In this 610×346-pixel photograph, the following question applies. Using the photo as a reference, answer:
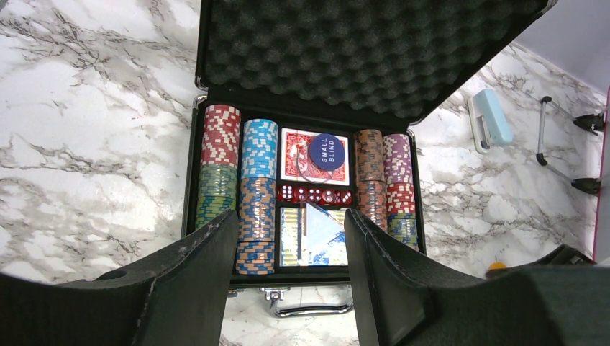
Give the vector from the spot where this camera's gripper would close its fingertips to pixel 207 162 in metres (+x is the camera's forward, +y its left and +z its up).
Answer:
(0.172, 0.096, 0.033)

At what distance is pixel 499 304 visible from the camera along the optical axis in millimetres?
39

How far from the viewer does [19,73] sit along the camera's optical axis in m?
0.318

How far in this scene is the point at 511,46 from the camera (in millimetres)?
648

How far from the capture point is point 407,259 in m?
0.086

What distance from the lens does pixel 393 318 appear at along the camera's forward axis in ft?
0.238

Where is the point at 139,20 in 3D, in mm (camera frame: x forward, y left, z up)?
(376, 206, 190)

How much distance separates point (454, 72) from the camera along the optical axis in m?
0.363

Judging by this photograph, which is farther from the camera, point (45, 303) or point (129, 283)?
point (129, 283)

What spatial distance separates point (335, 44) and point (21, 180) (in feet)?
1.098

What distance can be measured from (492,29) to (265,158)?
26.7 centimetres

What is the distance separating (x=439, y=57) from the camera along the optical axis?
1.123 feet

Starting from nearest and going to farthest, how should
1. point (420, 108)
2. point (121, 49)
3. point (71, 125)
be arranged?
point (71, 125), point (121, 49), point (420, 108)

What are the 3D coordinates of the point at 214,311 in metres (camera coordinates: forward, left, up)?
(0.108, 0.033, -0.047)

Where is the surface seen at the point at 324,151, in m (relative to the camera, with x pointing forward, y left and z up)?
(0.386, -0.020, 0.031)

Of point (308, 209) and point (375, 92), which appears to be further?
point (375, 92)

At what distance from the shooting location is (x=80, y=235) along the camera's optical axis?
304 millimetres

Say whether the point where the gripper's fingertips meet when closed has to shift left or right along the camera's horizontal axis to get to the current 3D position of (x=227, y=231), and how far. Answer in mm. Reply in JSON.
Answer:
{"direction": "left", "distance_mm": 25}

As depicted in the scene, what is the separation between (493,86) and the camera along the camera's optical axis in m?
0.592

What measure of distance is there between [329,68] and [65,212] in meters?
0.307

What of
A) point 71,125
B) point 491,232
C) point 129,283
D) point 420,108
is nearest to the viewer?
point 129,283

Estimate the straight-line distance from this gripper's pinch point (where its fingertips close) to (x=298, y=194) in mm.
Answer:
217

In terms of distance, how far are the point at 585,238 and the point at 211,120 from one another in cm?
69.4

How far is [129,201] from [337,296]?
0.261 m

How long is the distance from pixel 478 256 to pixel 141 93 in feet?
1.700

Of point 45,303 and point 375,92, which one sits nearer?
point 45,303

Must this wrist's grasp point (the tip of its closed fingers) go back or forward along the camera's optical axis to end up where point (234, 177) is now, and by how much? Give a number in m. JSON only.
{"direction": "forward", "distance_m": 0.181}
